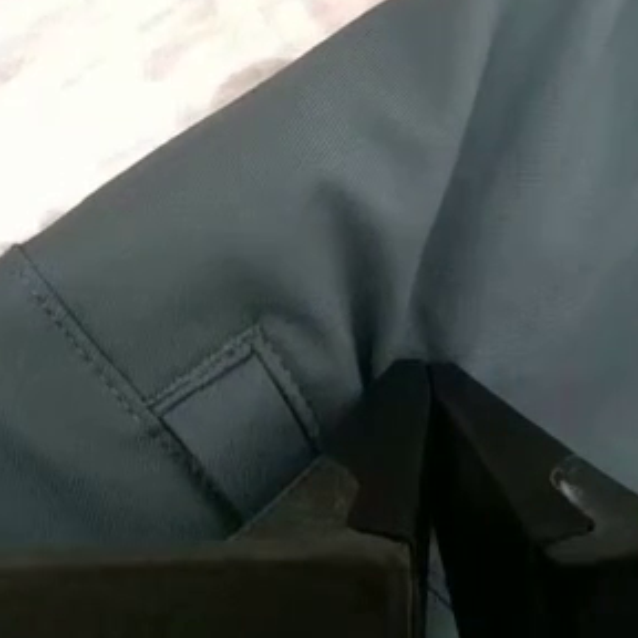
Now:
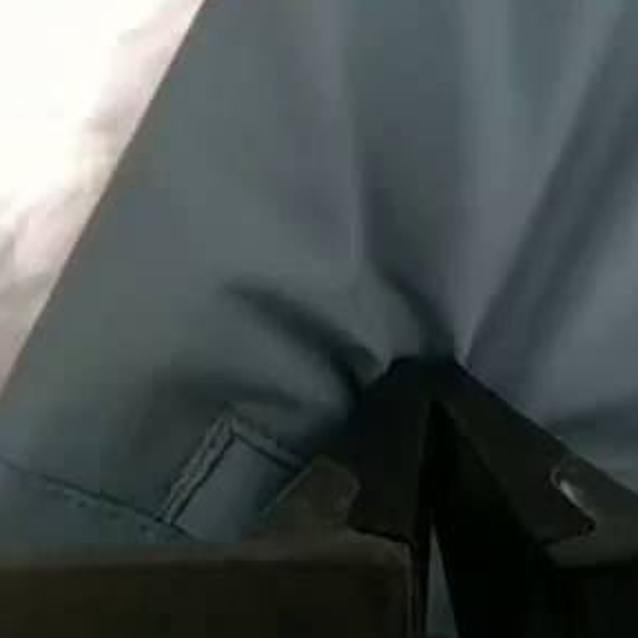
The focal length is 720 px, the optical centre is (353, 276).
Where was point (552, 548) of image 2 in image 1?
on the gripper
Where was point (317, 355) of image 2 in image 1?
moved
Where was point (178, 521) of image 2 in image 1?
moved
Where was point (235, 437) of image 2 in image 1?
moved
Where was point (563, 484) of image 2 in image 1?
on the gripper
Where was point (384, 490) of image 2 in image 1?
on the gripper
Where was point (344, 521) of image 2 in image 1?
on the gripper
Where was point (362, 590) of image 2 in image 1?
on the gripper
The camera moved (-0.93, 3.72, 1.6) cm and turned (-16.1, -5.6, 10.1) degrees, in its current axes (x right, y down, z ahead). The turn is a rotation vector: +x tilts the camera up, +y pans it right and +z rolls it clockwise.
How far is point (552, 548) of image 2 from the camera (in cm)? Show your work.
In image 1: it moves with the camera, so can't triangulate
Estimated depth ≈ 5.6 cm
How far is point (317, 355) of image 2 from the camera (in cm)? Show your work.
In image 1: it moved, so can't triangulate
Estimated depth ≈ 10.5 cm
